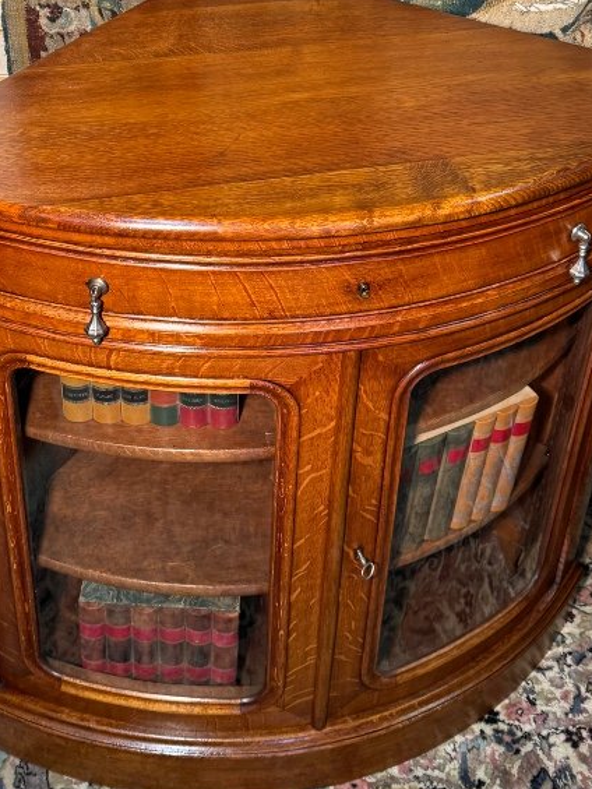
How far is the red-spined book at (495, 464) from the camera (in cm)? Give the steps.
Opposite edges: (507, 406), (478, 523)
Actual size ≈ 15.1 cm
Size in the image = √((507 - 478)² + (523 - 406)²) = 121 px
Focal length ≈ 1150 px
Distance = focal length × actual size / size in the image = 1150 × 15.1 / 121 = 143.5 cm
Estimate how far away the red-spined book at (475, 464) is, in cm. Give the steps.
Opposite edges: (487, 413), (458, 531)
Actual size ≈ 15.1 cm
Size in the image = √((487 - 458)² + (531 - 413)²) = 122 px
Distance = focal length × actual size / size in the image = 1150 × 15.1 / 122 = 142.3 cm
